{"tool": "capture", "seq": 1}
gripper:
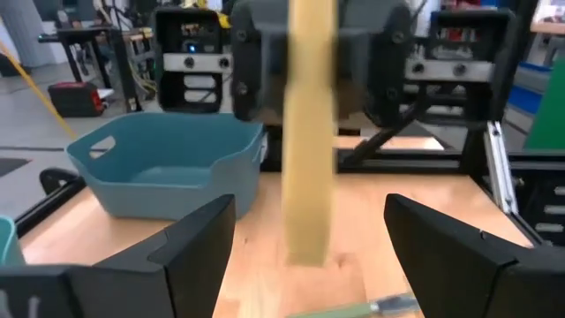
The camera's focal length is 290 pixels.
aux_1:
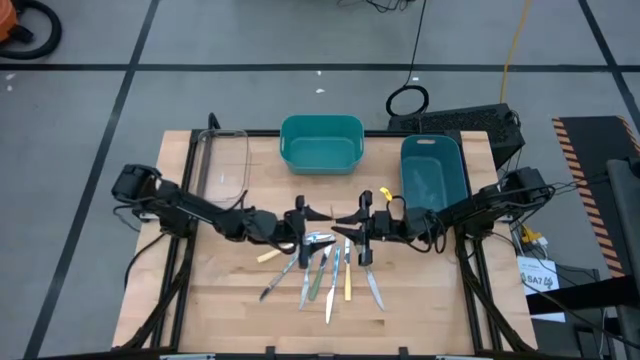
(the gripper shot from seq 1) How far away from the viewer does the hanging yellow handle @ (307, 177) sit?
About 10.1 centimetres.
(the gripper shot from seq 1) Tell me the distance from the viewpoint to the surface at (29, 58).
I'd say 460.2 centimetres.
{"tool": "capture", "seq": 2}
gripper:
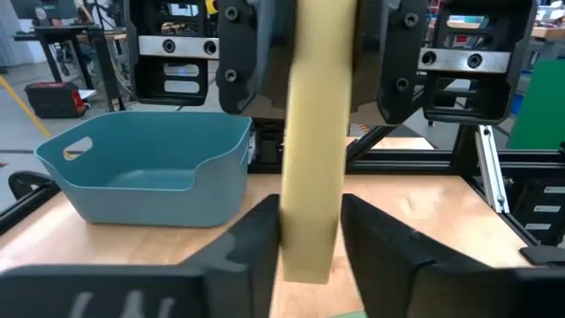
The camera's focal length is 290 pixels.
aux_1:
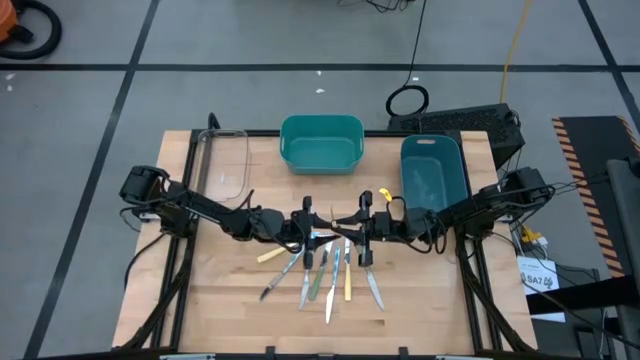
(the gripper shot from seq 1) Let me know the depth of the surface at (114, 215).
Roughly 45.7 centimetres from the viewpoint.
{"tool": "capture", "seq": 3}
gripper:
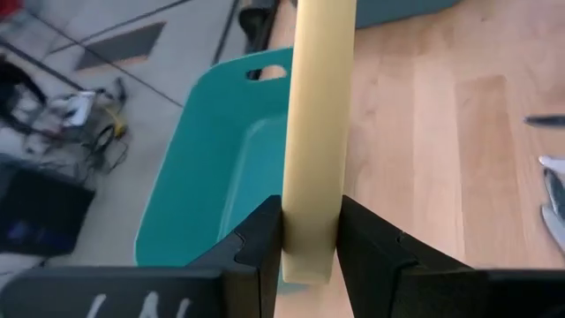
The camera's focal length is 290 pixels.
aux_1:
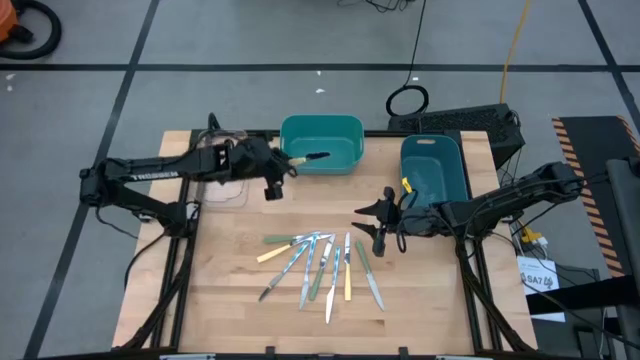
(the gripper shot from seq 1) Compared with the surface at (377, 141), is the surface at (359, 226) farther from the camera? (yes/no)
No.
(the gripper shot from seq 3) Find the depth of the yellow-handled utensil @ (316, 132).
It's about 8.7 centimetres away.
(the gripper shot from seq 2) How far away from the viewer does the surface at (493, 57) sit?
I'd estimate 13.7 centimetres.
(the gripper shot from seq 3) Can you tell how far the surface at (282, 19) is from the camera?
About 55.9 centimetres.
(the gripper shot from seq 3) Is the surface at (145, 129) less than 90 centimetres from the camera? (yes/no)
No.
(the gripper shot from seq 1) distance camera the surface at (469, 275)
The camera is 6.6 centimetres from the surface at (469, 275).
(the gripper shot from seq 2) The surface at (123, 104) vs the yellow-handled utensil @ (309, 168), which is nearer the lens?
The yellow-handled utensil @ (309, 168) is nearer the lens.
